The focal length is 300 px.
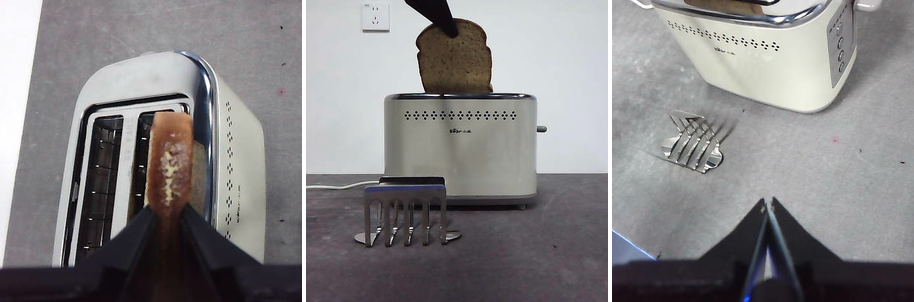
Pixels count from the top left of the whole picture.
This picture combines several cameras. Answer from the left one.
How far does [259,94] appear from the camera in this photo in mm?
388

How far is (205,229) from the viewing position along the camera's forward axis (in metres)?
0.100

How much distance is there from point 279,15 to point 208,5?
11.7 cm

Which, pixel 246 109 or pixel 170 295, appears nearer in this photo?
pixel 170 295

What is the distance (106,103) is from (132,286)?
0.225 m

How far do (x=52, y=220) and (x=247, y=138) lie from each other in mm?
410

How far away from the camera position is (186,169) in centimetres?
11.7

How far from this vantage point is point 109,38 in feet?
1.866

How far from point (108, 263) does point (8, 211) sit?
60.7cm

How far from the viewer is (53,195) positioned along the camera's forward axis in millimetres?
573

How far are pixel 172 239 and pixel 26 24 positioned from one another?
2.324ft

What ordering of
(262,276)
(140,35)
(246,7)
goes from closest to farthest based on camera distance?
1. (262,276)
2. (246,7)
3. (140,35)

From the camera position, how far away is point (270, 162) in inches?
14.36

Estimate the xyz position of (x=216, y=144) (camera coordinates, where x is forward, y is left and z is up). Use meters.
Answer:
(0.225, -0.050, 0.005)

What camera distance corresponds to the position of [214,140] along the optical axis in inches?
8.80

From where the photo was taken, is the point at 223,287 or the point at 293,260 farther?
the point at 293,260

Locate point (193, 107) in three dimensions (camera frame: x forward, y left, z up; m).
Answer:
(0.235, -0.034, 0.035)

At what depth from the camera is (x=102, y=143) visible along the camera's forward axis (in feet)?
1.002

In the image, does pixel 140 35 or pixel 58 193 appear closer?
pixel 140 35

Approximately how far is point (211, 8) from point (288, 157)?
261 mm

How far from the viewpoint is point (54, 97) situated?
0.624 meters

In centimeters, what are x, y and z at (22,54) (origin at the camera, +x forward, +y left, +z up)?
(66.9, 27.8, 21.1)

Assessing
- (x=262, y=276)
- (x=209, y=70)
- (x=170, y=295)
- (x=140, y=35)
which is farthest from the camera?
(x=140, y=35)
